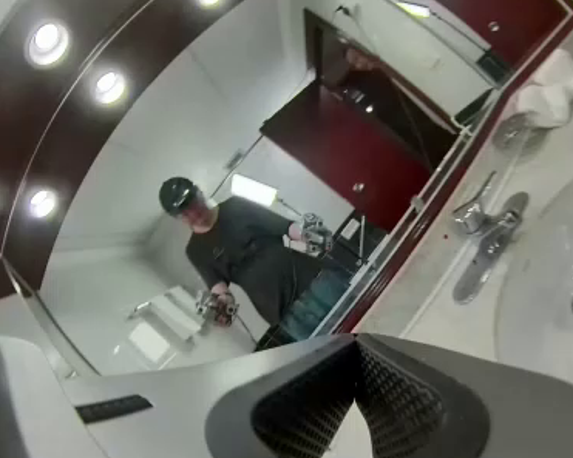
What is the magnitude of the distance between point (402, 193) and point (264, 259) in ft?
3.736

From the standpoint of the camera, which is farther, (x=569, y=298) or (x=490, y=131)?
(x=490, y=131)

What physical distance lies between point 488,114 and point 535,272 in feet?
1.399

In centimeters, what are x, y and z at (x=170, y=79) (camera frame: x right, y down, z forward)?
(-66.5, -77.1, 112.6)

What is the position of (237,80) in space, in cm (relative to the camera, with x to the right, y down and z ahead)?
(-38.9, -100.0, 148.1)

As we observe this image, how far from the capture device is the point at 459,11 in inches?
14.80

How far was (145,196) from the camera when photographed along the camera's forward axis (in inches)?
65.29

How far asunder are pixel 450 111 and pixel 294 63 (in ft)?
4.386

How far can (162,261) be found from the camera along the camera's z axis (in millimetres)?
2041

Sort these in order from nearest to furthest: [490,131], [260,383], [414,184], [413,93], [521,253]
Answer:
[260,383]
[521,253]
[490,131]
[413,93]
[414,184]

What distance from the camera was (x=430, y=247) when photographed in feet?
1.384

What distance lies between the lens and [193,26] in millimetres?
771

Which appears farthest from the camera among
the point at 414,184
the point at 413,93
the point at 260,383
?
the point at 414,184

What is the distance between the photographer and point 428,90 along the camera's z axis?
94.7 cm

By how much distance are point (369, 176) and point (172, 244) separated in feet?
5.691

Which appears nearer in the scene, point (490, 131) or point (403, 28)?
point (490, 131)

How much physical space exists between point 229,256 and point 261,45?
1360 mm

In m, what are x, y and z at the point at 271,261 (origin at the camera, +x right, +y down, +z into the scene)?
(-0.076, 0.155, 1.145)

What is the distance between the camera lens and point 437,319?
364 mm

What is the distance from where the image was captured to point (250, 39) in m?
1.251

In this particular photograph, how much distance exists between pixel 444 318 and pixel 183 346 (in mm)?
1528

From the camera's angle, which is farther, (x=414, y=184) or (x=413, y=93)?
(x=414, y=184)

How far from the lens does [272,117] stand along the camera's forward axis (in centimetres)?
171.7
